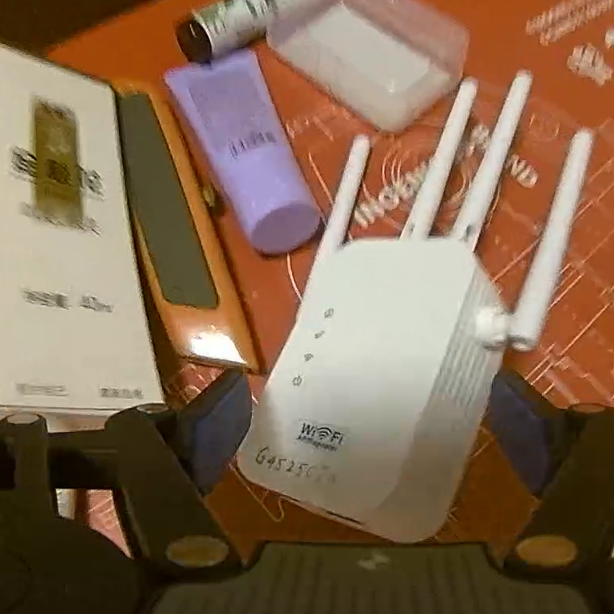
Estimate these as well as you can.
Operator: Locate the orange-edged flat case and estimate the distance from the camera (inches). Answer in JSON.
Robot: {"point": [172, 216], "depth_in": 8.4}
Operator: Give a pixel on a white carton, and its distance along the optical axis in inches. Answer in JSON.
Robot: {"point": [57, 241], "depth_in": 6.7}
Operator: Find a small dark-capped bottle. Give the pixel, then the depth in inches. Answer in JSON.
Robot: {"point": [235, 20], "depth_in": 10.6}
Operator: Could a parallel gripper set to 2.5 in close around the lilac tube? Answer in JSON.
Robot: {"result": true}
